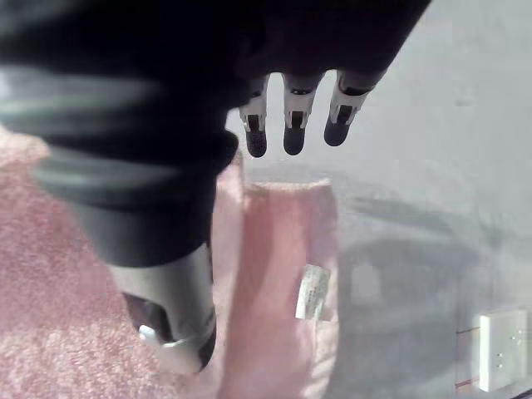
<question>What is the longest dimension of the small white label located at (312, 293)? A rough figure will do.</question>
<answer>~4 centimeters</answer>
